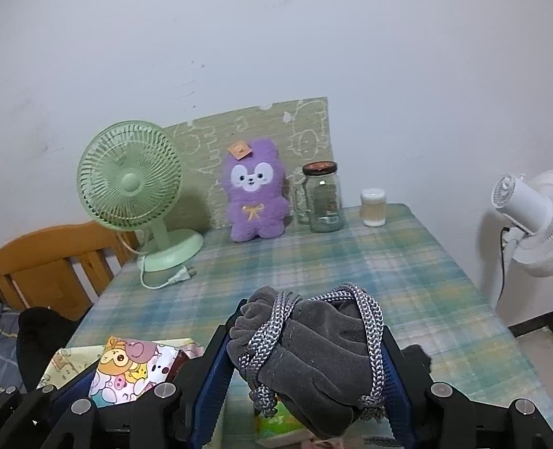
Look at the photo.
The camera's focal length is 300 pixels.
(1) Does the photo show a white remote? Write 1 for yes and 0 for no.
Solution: 0
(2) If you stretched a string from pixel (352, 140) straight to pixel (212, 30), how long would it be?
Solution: roughly 42.0 centimeters
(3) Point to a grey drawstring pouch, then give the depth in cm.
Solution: (319, 353), 8.9 centimeters
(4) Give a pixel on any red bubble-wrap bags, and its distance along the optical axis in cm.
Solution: I don't see any red bubble-wrap bags in this image.
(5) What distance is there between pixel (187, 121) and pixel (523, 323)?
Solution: 146.0 centimeters
